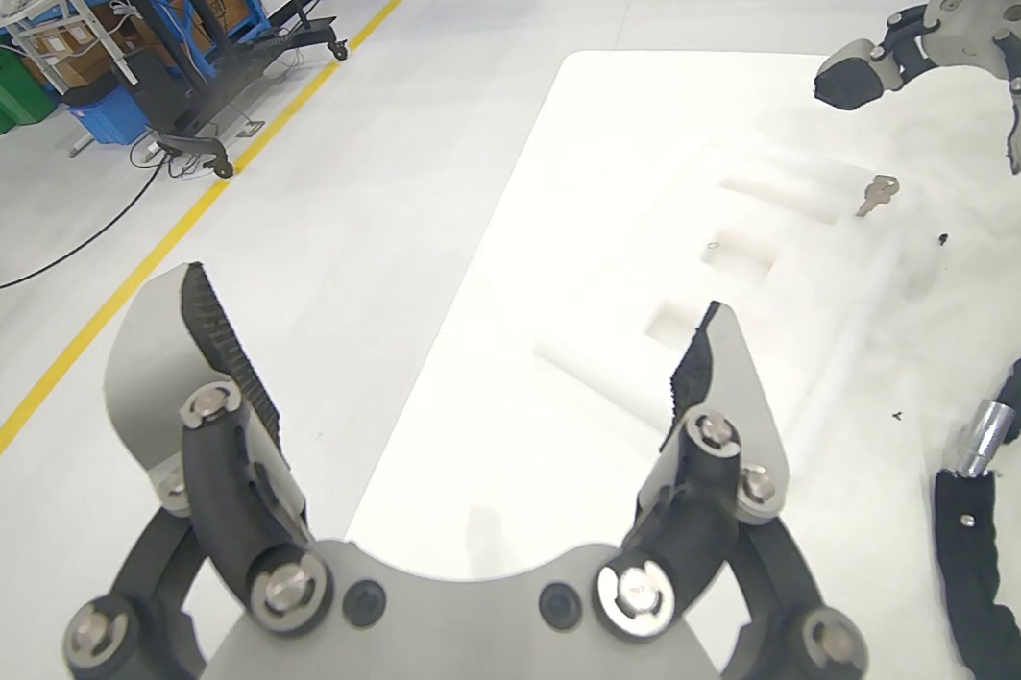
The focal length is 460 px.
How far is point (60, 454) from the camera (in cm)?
118.3
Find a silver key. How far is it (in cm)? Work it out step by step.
Position in the image: (883, 186)
Opposite edges: (860, 216), (892, 176)
Apparent size = sqrt((892 - 860)^2 + (216 - 176)^2) = 51 px
Real size: about 3.8 cm
Depth = focal length * real size / apparent size = 460 * 3.8 / 51 = 34.3 cm
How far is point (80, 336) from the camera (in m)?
1.482
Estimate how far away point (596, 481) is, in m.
0.315
